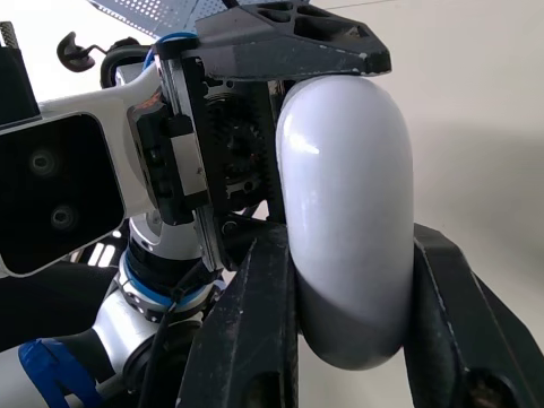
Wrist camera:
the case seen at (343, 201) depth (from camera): 66 millimeters
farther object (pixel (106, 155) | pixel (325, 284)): Pixel (106, 155)
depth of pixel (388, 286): 69 millimeters
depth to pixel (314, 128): 67 millimeters
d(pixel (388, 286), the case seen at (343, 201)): 16 millimeters
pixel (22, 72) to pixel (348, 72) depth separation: 57 millimeters
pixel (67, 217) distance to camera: 141 millimeters
